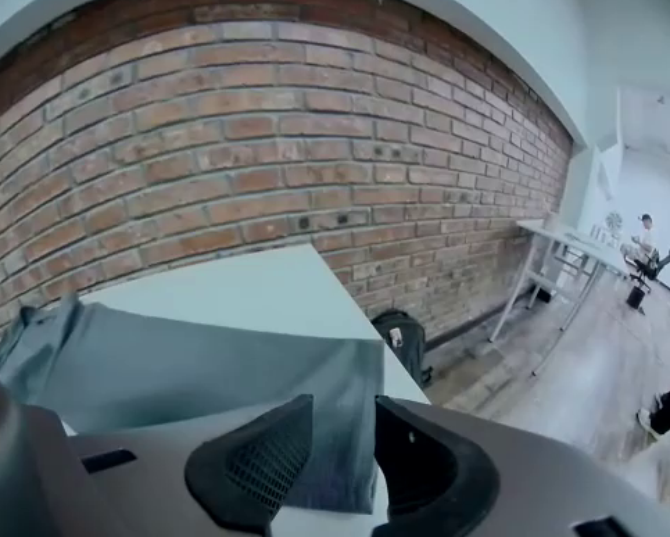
Input: How far does pixel (500, 129) lie from the point of view of this shot?
Output: Close to 0.668 m.
Input: How far does pixel (457, 222) lie from the point of view of this shot?
Output: Close to 0.761 m.
Input: How far does pixel (375, 219) lie from the point of view of this shot?
Output: Close to 0.615 m.
Input: How far does pixel (401, 164) lie from the point of view of this shot?
Output: Close to 0.576 m.
Input: How far does pixel (161, 214) lie from the point of view of this shot?
Output: Close to 0.391 m.
